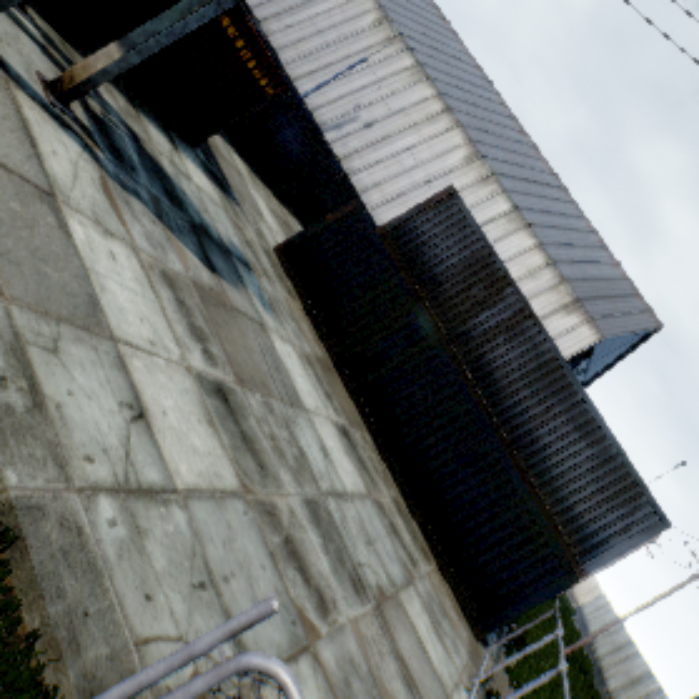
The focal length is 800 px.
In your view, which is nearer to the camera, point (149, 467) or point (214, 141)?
point (149, 467)

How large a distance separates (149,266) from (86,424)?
4715mm

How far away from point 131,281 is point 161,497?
360cm

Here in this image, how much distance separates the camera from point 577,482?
23.9 metres

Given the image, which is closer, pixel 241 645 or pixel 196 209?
pixel 241 645

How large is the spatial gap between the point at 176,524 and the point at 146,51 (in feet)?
23.5

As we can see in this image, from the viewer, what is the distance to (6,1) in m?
9.71

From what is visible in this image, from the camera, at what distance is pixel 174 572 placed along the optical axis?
7852 mm

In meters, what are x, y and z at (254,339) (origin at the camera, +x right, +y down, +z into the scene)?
(-1.86, -0.29, 15.87)

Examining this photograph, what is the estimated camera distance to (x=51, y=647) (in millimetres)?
5791

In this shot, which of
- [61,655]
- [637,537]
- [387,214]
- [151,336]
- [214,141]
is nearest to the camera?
[61,655]

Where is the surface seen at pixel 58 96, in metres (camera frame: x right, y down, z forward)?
(-4.35, -3.83, 11.70)

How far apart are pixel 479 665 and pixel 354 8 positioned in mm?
48715

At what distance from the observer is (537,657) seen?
31.1 meters

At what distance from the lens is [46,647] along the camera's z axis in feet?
19.0

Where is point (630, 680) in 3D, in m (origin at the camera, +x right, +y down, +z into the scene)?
(16.51, 18.97, 49.77)

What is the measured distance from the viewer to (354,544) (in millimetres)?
14797

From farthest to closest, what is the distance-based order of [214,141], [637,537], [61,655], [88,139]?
[214,141] → [637,537] → [88,139] → [61,655]

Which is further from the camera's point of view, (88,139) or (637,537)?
(637,537)

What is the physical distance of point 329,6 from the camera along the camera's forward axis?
56.3 metres

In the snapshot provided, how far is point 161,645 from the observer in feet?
23.0

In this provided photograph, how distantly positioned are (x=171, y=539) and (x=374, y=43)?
5285 centimetres

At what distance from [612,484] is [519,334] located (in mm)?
5067
